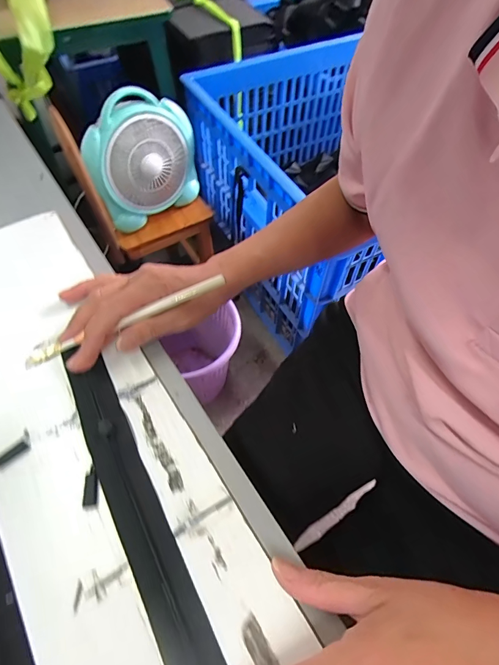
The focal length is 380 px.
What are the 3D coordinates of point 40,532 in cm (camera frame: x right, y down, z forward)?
(-14.1, 13.4, 25.5)

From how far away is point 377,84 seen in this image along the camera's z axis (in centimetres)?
22.7

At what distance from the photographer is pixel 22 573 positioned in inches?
9.58

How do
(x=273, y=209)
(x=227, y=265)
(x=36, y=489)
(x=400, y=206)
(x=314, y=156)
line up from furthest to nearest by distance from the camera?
(x=314, y=156) > (x=273, y=209) > (x=227, y=265) > (x=36, y=489) > (x=400, y=206)

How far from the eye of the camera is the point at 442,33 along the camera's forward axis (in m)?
0.20

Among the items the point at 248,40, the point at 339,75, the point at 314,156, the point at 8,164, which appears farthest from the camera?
the point at 314,156

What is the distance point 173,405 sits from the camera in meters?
0.31

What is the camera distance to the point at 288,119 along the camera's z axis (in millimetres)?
1114

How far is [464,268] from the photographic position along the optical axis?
227 mm

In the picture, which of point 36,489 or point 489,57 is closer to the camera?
point 489,57

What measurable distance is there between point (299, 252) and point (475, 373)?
0.723ft

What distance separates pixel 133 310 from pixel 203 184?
2.809 feet

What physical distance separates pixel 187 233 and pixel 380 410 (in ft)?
2.14

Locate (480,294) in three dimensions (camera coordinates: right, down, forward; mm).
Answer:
(137, -22, 225)

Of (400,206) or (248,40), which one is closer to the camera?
(400,206)

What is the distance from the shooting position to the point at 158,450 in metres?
0.29

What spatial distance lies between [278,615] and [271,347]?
93.9cm

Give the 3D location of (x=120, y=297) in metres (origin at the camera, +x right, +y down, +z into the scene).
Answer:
(-0.106, -0.029, 0.314)

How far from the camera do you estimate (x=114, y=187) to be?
0.74m

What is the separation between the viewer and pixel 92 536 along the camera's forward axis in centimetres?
25.6

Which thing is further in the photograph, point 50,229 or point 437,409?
point 50,229

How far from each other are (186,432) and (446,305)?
0.21 m
